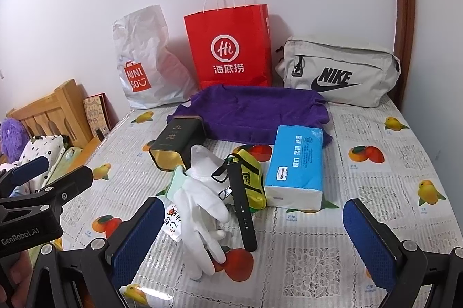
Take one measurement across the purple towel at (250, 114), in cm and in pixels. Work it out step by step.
Actual size ≈ 39.0 cm
Edges: (173, 112), (330, 117)
Size in pixels = √((330 − 173)² + (117 − 112)²) = 157 px
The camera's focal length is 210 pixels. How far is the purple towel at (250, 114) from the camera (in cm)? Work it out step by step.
Distance = focal length × actual size ÷ size in pixels = 210 × 39.0 ÷ 157 = 52.2 cm
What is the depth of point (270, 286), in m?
0.231
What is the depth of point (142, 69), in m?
0.537
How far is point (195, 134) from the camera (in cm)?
43.5
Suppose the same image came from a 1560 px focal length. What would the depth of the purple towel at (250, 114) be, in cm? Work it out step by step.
Distance = focal length × actual size ÷ size in pixels = 1560 × 39.0 ÷ 157 = 387.5 cm
